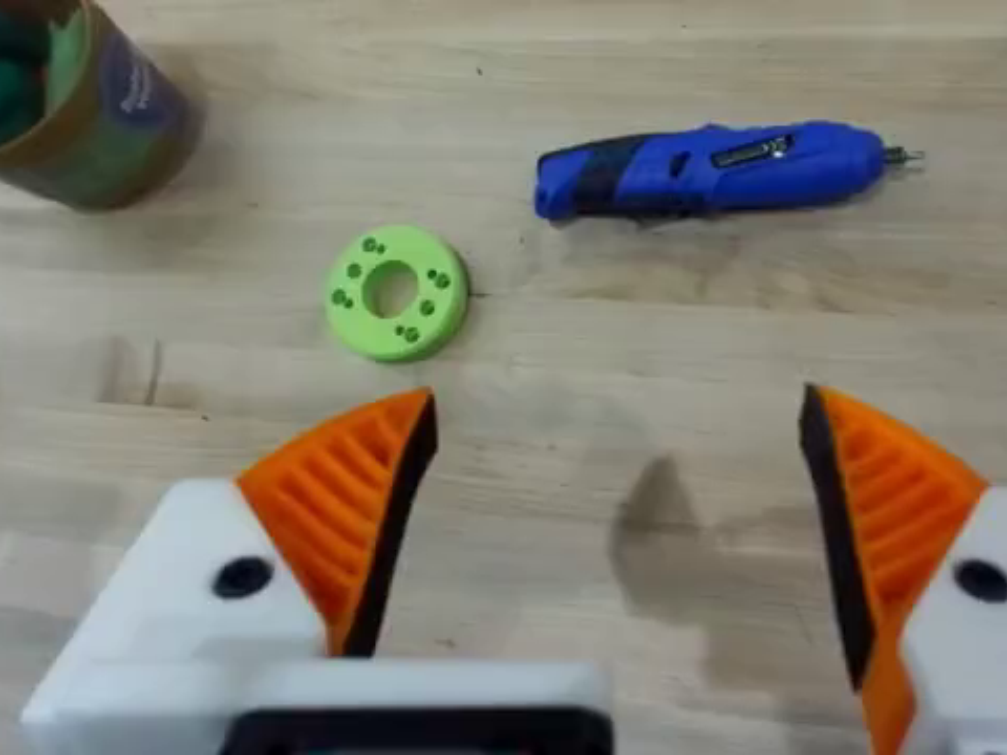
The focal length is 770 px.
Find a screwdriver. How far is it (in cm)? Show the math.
Pixel: (710, 170)
Endpoints: (535, 184), (903, 155)
Size in pixels = sqrt((903 - 535)**2 + (184 - 155)**2) = 369 px
True size ~ 22.3 cm
Depth = focal length * true size / size in pixels = 770 * 22.3 / 369 = 46.5 cm
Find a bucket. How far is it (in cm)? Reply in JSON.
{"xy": [49, 95], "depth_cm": 48.4}
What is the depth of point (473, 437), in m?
0.472
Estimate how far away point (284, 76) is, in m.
0.556
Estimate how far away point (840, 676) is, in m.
0.410
